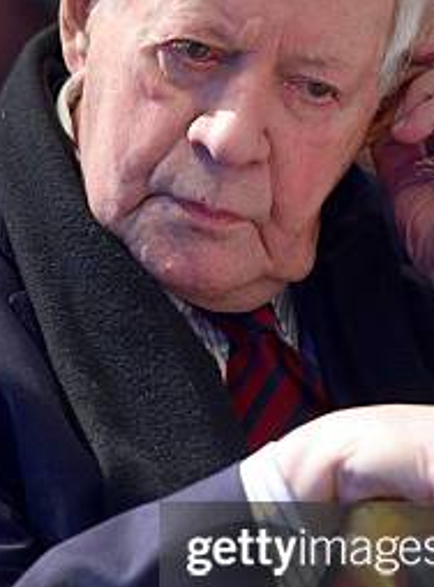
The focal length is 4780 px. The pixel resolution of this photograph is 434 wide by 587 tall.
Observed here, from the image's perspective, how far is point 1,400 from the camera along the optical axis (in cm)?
478

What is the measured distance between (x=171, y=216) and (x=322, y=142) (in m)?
0.21

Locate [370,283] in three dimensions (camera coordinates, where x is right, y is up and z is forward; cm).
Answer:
(18, 1, 561)

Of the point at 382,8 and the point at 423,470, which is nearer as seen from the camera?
the point at 423,470

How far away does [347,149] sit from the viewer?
5.23 m

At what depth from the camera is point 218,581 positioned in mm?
4379

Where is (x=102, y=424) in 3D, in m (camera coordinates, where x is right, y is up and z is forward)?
(-0.11, -0.13, 4.80)

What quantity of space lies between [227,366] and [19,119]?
36 cm

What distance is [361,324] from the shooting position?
551cm

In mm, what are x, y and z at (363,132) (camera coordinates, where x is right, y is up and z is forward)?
(162, 178, 5295)

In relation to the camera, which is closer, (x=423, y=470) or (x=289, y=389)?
(x=423, y=470)

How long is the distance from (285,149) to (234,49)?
159 millimetres

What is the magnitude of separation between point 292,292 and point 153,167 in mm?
555

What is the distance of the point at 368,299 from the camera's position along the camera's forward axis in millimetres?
5568

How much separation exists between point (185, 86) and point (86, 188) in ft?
0.61

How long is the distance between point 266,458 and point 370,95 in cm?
89

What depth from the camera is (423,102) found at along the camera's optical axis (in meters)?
5.51

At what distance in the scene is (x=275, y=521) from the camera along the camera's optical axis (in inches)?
173

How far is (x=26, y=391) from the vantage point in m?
4.75

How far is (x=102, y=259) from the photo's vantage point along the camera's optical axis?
4.99 meters
